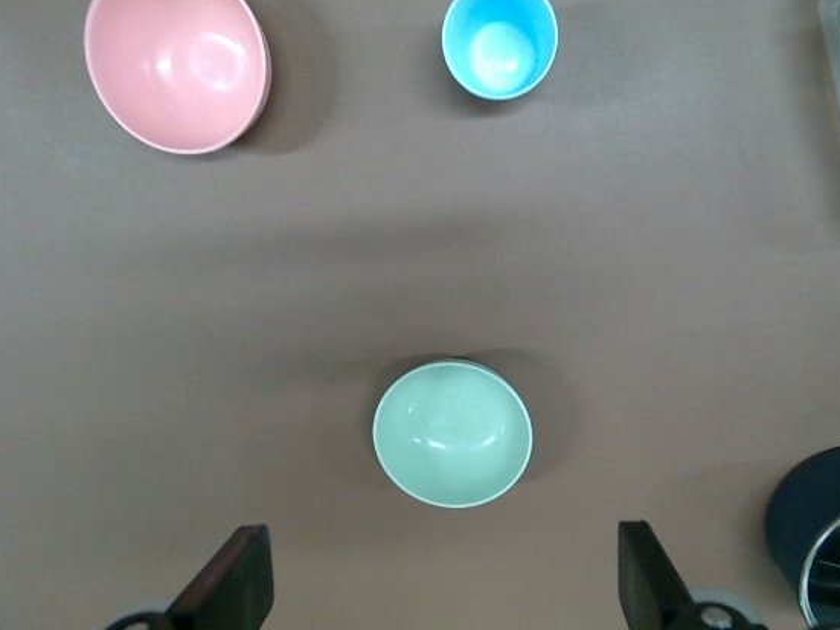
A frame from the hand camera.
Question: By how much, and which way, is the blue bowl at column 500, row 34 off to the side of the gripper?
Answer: 1.0 inches to the right

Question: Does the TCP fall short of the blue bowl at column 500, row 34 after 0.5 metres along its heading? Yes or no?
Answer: no

